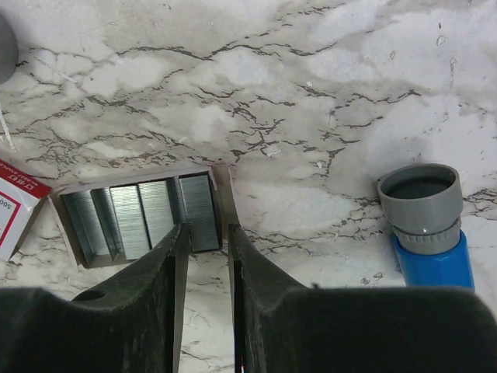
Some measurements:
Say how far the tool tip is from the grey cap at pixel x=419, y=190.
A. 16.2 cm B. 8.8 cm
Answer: B
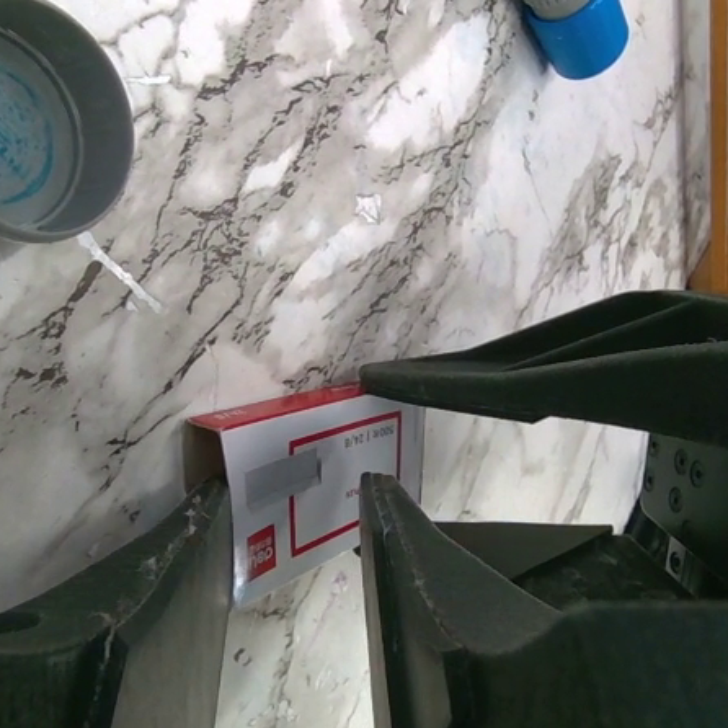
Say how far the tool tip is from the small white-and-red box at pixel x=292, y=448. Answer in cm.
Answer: 1.0 cm
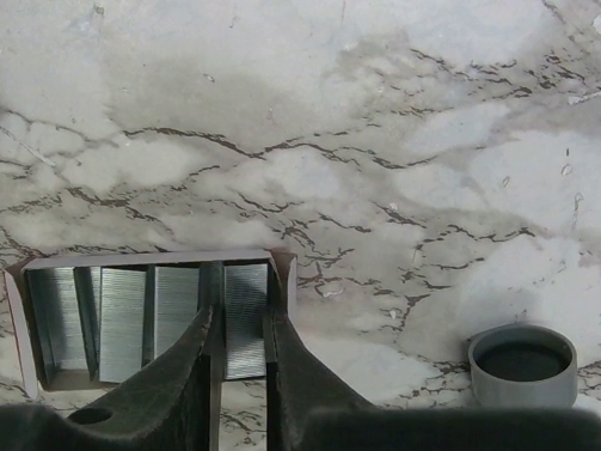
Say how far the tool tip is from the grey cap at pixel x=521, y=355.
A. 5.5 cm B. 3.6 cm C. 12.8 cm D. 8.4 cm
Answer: D
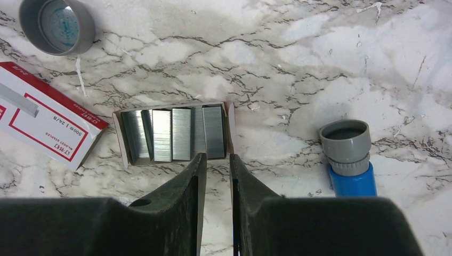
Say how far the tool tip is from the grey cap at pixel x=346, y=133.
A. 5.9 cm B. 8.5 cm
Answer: B
